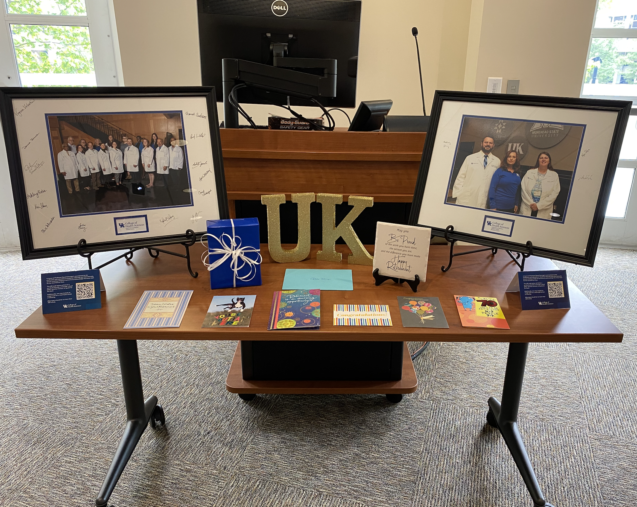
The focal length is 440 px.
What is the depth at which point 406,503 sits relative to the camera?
4.53 feet

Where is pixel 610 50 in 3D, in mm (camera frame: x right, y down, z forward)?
(2081, -1445, 3162)

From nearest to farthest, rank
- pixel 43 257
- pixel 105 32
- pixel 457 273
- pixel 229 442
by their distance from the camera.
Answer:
pixel 43 257 < pixel 457 273 < pixel 229 442 < pixel 105 32

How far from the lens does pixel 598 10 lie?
3.09m

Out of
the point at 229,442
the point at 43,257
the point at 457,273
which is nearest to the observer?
the point at 43,257

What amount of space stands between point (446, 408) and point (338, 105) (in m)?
1.28

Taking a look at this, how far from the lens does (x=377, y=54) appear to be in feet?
10.1

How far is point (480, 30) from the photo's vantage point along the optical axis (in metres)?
2.53

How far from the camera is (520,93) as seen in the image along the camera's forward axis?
2641mm

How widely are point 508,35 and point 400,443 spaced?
2.29m

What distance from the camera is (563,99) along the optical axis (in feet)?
3.66

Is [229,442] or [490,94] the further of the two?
[229,442]

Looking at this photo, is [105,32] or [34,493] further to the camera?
[105,32]

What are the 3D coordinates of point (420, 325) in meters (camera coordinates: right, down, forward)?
(0.24, 0.17, 1.05)

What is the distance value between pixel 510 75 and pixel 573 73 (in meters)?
0.37

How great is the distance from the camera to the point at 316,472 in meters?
1.48

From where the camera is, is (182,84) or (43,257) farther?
(182,84)

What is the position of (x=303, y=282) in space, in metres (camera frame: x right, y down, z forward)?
(-0.04, 0.08, 1.24)

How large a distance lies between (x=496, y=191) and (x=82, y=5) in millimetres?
3113

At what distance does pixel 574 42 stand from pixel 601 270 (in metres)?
1.50

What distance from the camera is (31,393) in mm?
1867

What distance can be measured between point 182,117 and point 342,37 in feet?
2.53

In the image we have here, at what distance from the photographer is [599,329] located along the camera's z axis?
1044 mm
